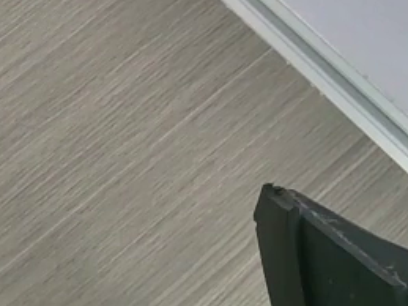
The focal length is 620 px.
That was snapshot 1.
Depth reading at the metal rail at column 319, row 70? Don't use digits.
seventeen inches

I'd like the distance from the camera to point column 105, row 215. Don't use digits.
fifteen inches

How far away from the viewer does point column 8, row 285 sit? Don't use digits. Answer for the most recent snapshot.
fourteen inches

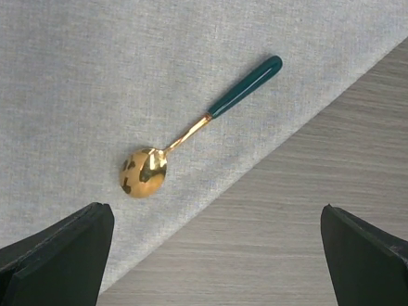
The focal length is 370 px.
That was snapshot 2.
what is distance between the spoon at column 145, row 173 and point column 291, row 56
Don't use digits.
seven inches

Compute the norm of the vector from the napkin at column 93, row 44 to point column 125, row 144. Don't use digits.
three inches

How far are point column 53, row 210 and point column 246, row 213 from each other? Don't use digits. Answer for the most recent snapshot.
seven inches

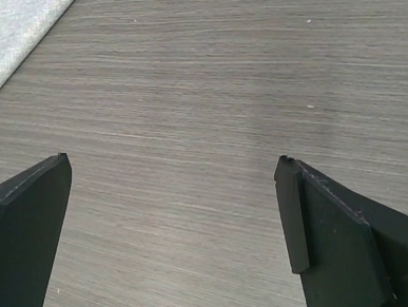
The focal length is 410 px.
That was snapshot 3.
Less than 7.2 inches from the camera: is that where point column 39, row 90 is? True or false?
false

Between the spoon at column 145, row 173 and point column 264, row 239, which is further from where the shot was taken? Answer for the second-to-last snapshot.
point column 264, row 239

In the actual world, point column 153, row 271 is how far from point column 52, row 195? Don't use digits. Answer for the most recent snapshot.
ten inches

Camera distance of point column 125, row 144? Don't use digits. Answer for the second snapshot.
thirteen inches

